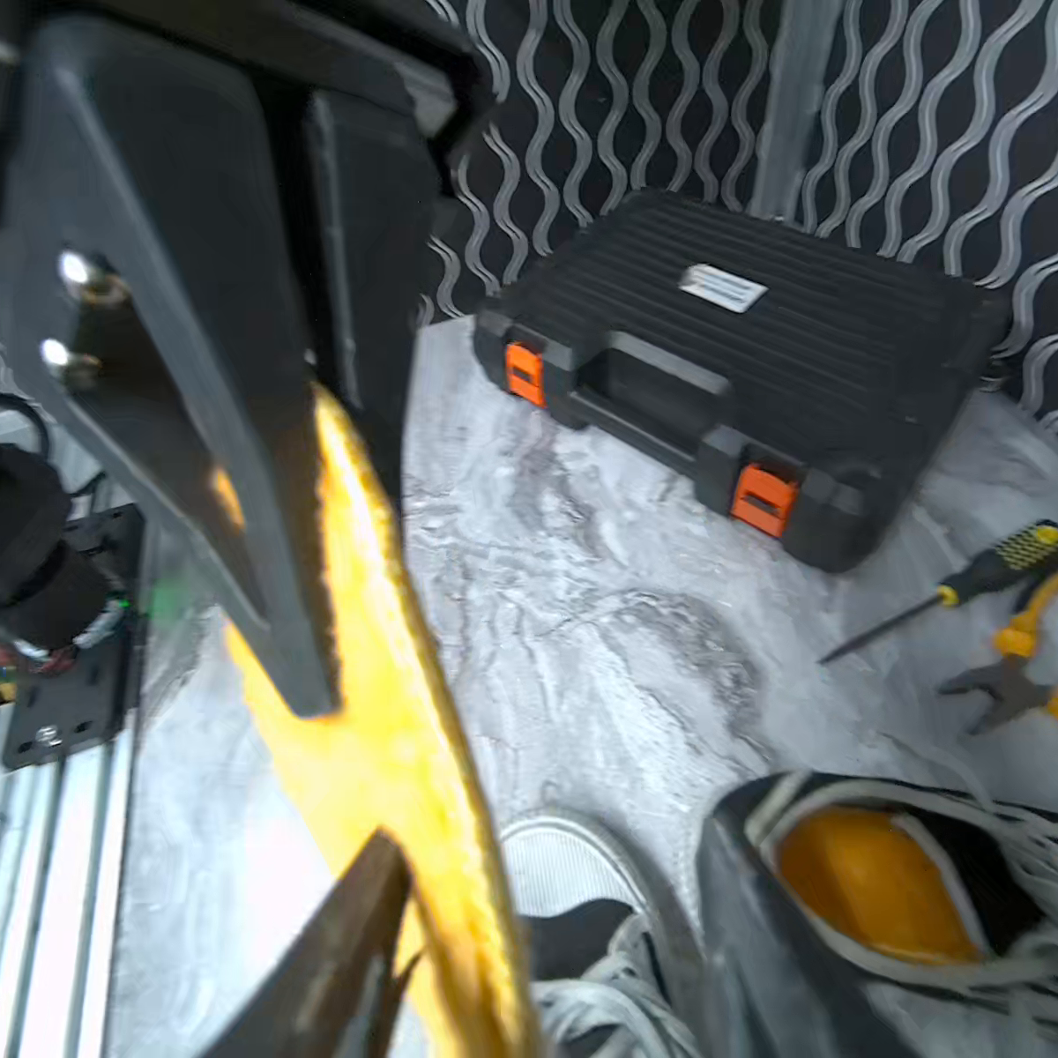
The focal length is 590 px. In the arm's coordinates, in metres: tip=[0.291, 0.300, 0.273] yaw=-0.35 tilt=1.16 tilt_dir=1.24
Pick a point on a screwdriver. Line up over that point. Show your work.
Screwdriver: pixel (956, 592)
Going straight down, the gripper lands at: (579, 981)
Offset right in the picture ≈ 0.254 m
Offset up in the picture ≈ 0.198 m
Picture right, in the arm's axes = (cos(yaw), sin(yaw)) = (cos(-0.35), sin(-0.35)) = (0.939, -0.343)
Picture up, in the arm's axes = (-sin(yaw), cos(yaw)) = (0.343, 0.939)
Move = offset right * picture right + offset up * picture up = 0.254 * (0.939, -0.343) + 0.198 * (0.343, 0.939) = (0.306, 0.099) m
New position = tip + move = (0.291, 0.300) + (0.306, 0.099) = (0.597, 0.399) m
Distance to move = sqrt(0.306^2 + 0.099^2) = 0.322 m
Lined up already (within 0.02 m)? 0.322 >= 0.02, so no
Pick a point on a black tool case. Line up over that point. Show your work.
Black tool case: pixel (737, 367)
Going straight down, the gripper lands at: (579, 981)
Offset right in the picture ≈ 0.124 m
Offset up in the picture ≈ 0.351 m
Picture right, in the arm's axes = (cos(yaw), sin(yaw)) = (cos(-0.35), sin(-0.35)) = (0.939, -0.343)
Picture up, in the arm's axes = (-sin(yaw), cos(yaw)) = (0.343, 0.939)
Move = offset right * picture right + offset up * picture up = 0.124 * (0.939, -0.343) + 0.351 * (0.343, 0.939) = (0.237, 0.287) m
New position = tip + move = (0.291, 0.300) + (0.237, 0.287) = (0.528, 0.587) m
Distance to move = sqrt(0.237^2 + 0.287^2) = 0.372 m
Lined up already (within 0.02 m)? 0.372 >= 0.02, so no
